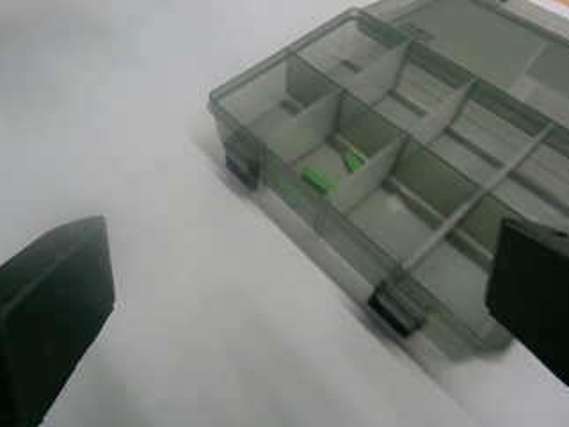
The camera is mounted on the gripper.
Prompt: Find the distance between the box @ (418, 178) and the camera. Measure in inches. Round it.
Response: It's roughly 9 inches from the lens.

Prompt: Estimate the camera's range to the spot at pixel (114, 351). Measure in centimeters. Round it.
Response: Close to 20 centimeters.

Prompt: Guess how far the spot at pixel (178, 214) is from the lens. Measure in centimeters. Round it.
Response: Roughly 24 centimeters.

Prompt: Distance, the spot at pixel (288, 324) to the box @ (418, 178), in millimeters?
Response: It's about 111 millimeters.

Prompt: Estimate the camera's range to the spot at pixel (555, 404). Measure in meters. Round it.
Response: About 0.19 meters from the camera.

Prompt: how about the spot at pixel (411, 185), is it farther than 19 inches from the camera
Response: nope

